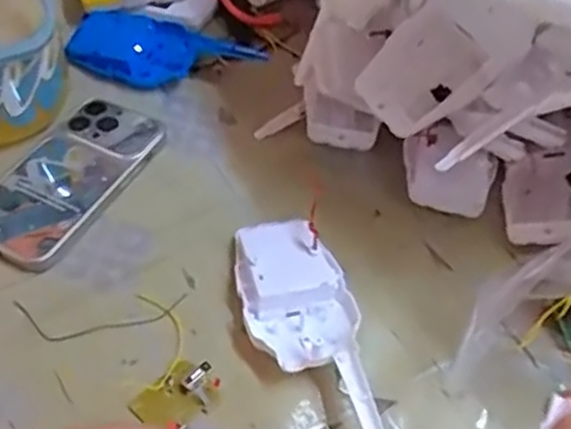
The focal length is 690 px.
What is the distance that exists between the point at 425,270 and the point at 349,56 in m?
0.15

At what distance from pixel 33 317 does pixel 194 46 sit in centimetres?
25.0

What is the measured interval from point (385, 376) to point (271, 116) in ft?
0.71

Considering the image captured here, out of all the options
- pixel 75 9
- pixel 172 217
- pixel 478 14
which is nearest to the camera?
pixel 478 14

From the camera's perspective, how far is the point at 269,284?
0.41 m

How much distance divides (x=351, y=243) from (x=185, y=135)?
151 mm

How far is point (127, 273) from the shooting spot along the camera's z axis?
1.411ft

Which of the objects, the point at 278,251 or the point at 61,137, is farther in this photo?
the point at 61,137

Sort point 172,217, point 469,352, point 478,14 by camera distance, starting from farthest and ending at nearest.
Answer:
point 172,217 → point 478,14 → point 469,352

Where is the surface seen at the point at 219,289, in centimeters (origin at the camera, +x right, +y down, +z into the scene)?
(-4.1, 4.6, 42.5)

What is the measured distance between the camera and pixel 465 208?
469mm

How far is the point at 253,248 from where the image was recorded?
42.4 cm

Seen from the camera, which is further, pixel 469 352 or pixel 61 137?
pixel 61 137

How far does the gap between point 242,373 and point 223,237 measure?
0.332ft

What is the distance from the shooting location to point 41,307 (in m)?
0.40

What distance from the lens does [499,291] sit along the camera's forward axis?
0.36 metres

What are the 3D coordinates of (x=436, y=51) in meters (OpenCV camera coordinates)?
(0.090, -0.097, 0.429)

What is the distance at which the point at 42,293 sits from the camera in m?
0.41

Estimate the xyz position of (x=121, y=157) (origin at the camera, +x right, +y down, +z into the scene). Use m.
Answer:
(-0.114, -0.039, 0.476)

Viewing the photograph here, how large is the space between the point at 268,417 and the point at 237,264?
96mm

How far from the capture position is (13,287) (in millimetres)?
414

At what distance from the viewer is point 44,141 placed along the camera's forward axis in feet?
1.60
